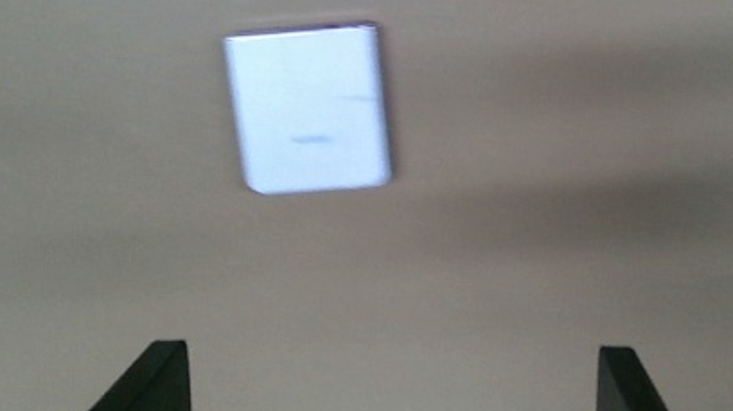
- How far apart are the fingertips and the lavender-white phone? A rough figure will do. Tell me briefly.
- Measured from the fingertips, the lavender-white phone is 22 centimeters away.
